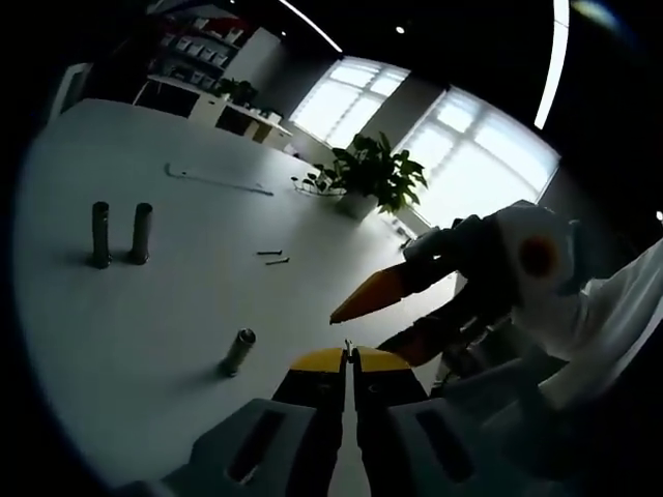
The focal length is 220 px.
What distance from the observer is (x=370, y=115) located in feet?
9.167

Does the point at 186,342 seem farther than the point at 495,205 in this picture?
No

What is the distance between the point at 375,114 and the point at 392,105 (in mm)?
277

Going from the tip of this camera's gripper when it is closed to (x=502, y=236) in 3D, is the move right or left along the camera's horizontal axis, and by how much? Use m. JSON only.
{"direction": "right", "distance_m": 0.105}

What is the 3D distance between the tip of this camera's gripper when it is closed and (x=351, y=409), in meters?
0.143

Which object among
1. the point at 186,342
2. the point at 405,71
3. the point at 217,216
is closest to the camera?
the point at 186,342

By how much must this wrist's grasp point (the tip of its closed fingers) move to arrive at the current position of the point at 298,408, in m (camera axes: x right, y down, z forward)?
(-0.018, -0.009, -0.060)

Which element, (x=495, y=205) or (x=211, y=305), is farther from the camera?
(x=495, y=205)

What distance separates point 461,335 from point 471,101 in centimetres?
315.5

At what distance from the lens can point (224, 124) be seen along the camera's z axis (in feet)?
8.996

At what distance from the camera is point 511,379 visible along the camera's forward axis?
21.6 cm

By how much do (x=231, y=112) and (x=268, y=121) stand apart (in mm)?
796

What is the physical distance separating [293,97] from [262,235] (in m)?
4.491

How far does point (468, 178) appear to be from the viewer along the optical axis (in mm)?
2135

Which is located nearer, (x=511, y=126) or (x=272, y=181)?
(x=272, y=181)

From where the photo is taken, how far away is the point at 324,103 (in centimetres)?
320.3

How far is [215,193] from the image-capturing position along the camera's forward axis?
370 millimetres

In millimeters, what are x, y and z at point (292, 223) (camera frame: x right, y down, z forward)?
(-121, -67, 487)

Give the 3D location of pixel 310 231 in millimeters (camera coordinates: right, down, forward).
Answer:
(-83, -50, 511)

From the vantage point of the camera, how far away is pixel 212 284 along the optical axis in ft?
0.722

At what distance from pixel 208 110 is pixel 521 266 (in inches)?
114.84

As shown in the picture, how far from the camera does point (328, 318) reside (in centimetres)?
31.1

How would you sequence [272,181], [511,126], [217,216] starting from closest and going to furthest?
1. [217,216]
2. [272,181]
3. [511,126]

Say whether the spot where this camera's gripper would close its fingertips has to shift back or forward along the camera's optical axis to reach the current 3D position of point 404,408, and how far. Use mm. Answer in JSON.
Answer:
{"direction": "back", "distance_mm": 61}

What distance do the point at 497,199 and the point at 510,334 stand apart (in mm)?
1449

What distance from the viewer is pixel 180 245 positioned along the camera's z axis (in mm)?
222

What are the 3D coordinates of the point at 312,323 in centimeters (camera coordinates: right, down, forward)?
(-4.4, 9.5, 28.0)
